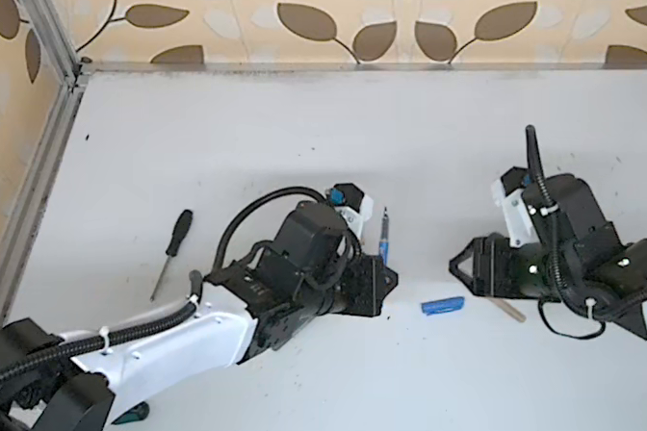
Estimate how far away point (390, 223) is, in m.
0.874
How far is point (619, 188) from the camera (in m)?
1.071
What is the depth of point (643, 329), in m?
0.612
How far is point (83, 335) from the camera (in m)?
0.488
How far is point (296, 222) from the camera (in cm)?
68.0
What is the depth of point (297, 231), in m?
0.681
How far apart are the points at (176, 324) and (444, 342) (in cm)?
45.8
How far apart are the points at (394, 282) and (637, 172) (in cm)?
46.3
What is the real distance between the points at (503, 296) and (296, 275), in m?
0.240
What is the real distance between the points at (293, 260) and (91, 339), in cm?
23.2
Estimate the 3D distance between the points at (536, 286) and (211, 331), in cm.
34.6
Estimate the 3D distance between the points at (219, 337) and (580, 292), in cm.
32.5
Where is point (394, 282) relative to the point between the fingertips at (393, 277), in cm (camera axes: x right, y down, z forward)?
0.1, 0.3, -1.4
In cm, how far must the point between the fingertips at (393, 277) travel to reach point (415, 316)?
9.6
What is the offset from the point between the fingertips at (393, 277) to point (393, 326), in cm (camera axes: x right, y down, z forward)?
0.3, 7.6, 5.9
